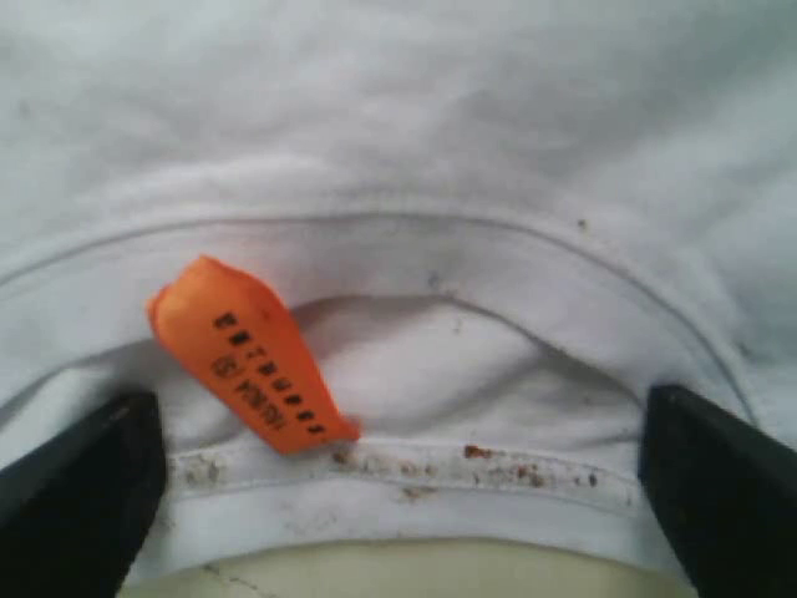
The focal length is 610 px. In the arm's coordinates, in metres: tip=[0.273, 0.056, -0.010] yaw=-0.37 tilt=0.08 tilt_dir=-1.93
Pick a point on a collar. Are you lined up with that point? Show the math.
Collar: at (412, 249)
Spot straight below the gripper: (404, 434)
Offset right in the image ~ 0.002 m
Offset up in the image ~ 0.039 m
Image right, in the arm's axes = (cos(yaw), sin(yaw)) = (cos(-0.37), sin(-0.37)) = (0.932, -0.362)
Image up, in the arm's axes = (-sin(yaw), cos(yaw)) = (0.362, 0.932)
Move = offset right * image right + offset up * image up = 0.002 * (0.932, -0.362) + 0.039 * (0.362, 0.932) = (0.016, 0.036) m
Goal = tip + move = (0.273, 0.056) + (0.016, 0.036) = (0.289, 0.092) m
Distance to move = sqrt(0.016**2 + 0.036**2) = 0.039 m
Lined up (within 0.02 m)? 0.039 >= 0.02, so no
